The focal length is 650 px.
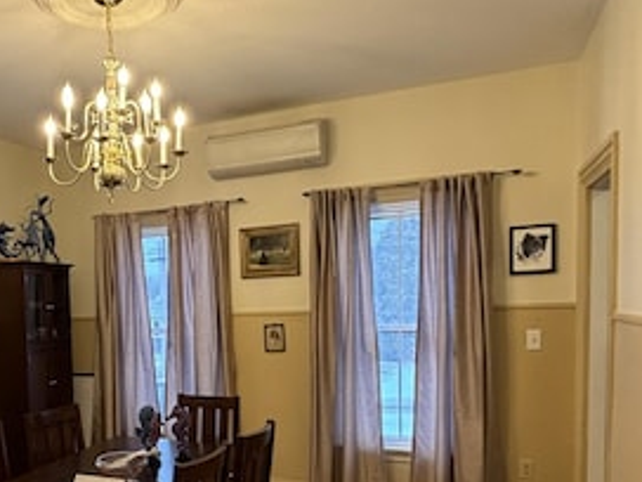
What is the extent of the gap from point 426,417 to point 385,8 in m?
2.34

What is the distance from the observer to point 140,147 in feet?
8.76

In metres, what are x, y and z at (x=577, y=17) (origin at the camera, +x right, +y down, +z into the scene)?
(1.11, -0.98, 3.60)

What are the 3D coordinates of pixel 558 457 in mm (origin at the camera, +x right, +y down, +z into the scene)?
(1334, 1287, 4055)

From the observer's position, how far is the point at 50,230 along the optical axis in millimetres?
4804

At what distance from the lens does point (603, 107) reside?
347cm

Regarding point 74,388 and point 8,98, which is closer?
point 8,98

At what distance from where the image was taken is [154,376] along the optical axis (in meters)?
4.64

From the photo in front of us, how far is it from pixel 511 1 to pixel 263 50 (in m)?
1.12

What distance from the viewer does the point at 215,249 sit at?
458 centimetres

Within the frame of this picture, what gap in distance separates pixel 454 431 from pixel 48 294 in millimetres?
2923

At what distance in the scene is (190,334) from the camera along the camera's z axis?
458cm

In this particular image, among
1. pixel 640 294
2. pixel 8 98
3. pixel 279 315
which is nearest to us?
pixel 640 294

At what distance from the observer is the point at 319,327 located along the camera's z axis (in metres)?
4.34

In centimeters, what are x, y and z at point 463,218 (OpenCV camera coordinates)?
(78, -9, 421)

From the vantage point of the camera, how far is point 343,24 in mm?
3367

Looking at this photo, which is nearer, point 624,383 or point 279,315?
point 624,383

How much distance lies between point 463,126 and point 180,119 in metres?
2.25

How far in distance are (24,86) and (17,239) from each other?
4.56ft

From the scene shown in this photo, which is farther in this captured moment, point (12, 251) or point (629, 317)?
point (12, 251)

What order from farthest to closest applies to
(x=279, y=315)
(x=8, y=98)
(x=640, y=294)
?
(x=279, y=315) → (x=8, y=98) → (x=640, y=294)

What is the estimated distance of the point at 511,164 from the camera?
14.1 feet

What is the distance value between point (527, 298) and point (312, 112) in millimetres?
1782
